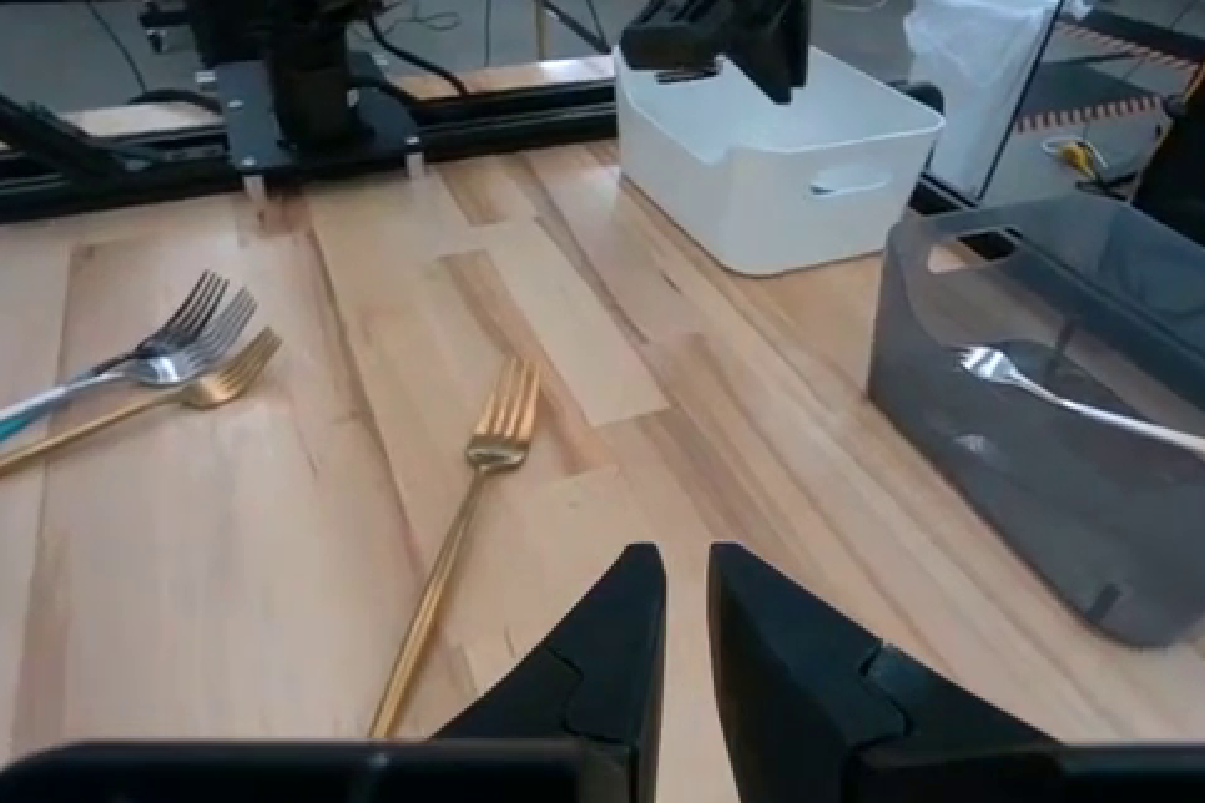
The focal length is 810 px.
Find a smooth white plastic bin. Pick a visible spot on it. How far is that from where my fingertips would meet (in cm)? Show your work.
Where the fingertips would meet: pixel (695, 571), depth ≈ 10.9 cm
Smooth white plastic bin: pixel (782, 180), depth ≈ 43.9 cm
Ahead = object depth − fingertip depth = 43.9 − 10.9 = 33.0 cm
Right of the fingertips ≈ 7.9 cm
Down from the fingertips ≈ -15.6 cm
Distance = √(ahead² + right² + down²) = √(33.0² + 7.9² + (-15.6)²) = 37.3 cm
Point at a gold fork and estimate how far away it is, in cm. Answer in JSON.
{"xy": [505, 430], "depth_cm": 37.1}
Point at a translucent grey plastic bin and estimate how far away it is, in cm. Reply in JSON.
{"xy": [1168, 539], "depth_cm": 27.0}
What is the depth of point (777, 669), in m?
0.078
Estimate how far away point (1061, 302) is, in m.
0.456
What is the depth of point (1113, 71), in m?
3.382
